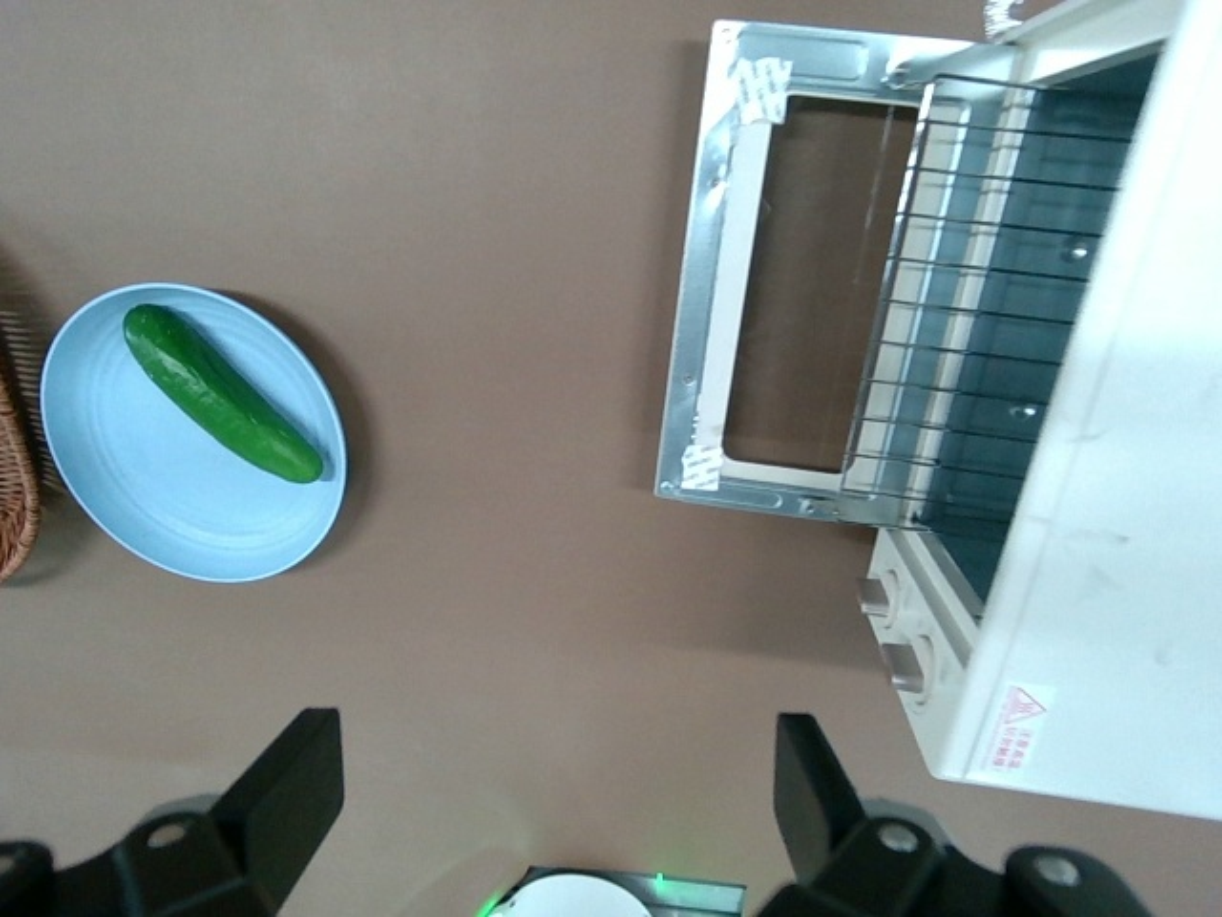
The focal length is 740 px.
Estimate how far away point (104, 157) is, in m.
0.49
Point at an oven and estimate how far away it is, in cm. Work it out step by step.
Position in the image: (936, 228)
Edge pixels: (939, 41), (939, 776)
Size in pixels = 776 - 41 = 735 px
True size ≈ 39.5 cm
Distance = focal length × true size / size in pixels = 740 × 39.5 / 735 = 39.8 cm
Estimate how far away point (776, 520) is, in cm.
54.8
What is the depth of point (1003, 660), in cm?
33.3
